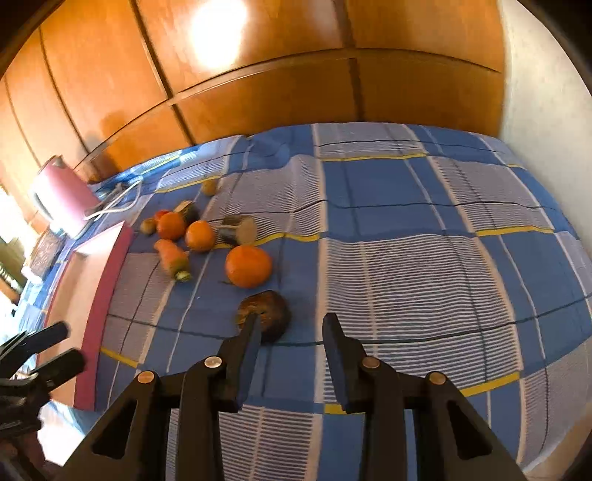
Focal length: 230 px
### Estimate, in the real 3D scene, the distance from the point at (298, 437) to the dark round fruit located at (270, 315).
~3.6 inches.

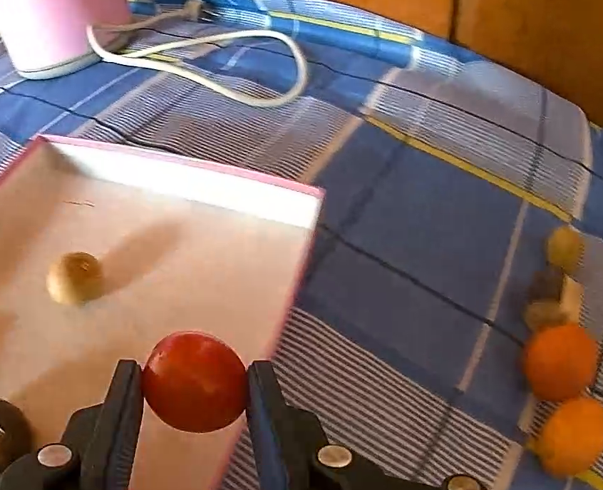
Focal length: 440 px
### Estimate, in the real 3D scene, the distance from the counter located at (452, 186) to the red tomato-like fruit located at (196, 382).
~8.8 inches.

